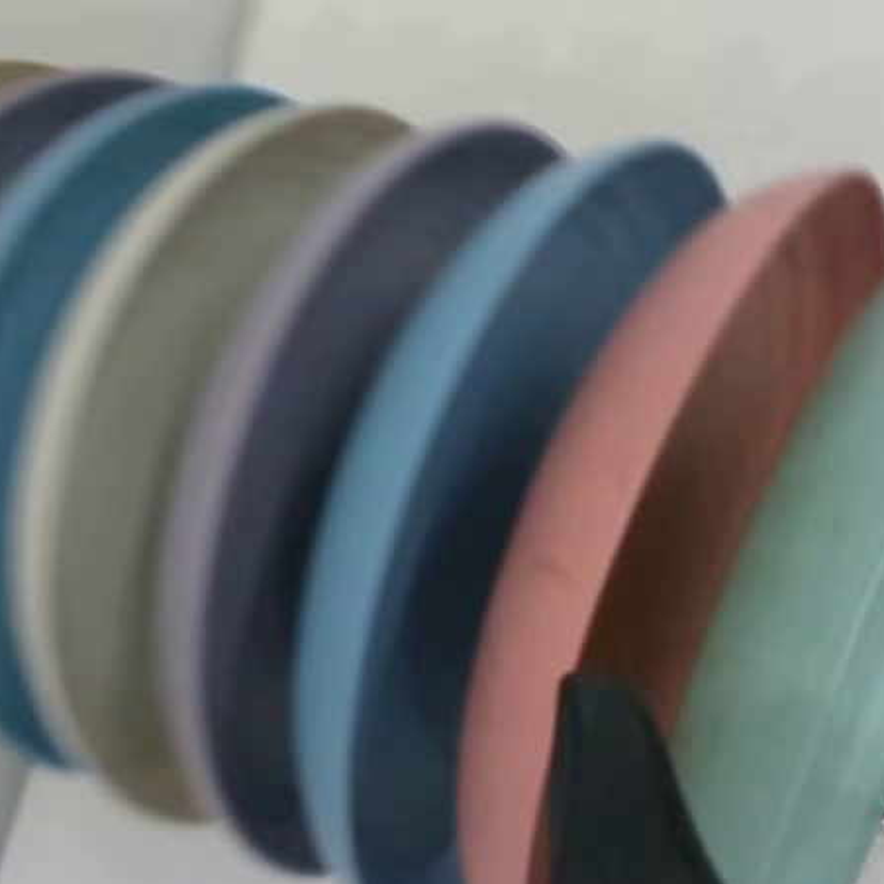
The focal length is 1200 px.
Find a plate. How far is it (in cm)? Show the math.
Pixel: (177, 279)
Opposite edges: (73, 752), (267, 112)
Size in the image = √((267 - 73)² + (752 - 112)²) = 669 px
Actual size ≈ 15.4 cm
Distance = focal length · actual size / size in the image = 1200 · 15.4 / 669 = 27.6 cm
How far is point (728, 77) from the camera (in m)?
0.413
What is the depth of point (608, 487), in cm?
19.6
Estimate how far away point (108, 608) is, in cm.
26.1
